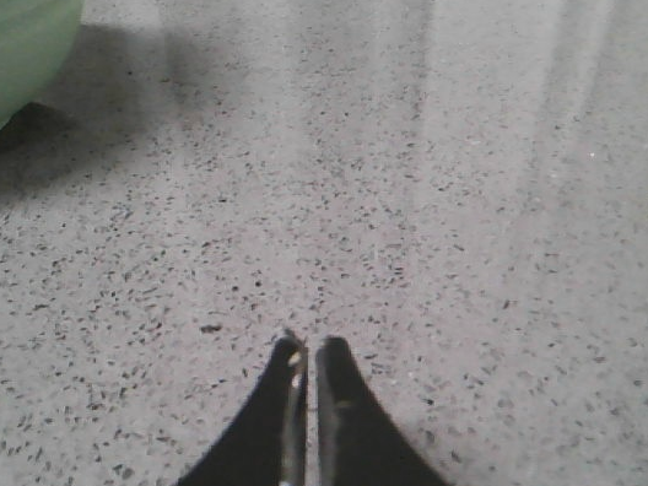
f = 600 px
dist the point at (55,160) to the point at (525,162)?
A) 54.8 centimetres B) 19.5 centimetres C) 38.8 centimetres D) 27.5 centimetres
B) 19.5 centimetres
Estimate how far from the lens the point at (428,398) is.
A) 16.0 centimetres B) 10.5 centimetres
A) 16.0 centimetres
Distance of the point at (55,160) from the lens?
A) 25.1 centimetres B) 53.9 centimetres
A) 25.1 centimetres
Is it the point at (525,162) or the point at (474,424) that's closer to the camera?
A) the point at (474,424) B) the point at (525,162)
A) the point at (474,424)
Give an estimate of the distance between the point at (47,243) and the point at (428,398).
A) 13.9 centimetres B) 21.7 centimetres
A) 13.9 centimetres
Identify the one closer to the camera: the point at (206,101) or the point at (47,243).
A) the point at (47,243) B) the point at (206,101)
A) the point at (47,243)
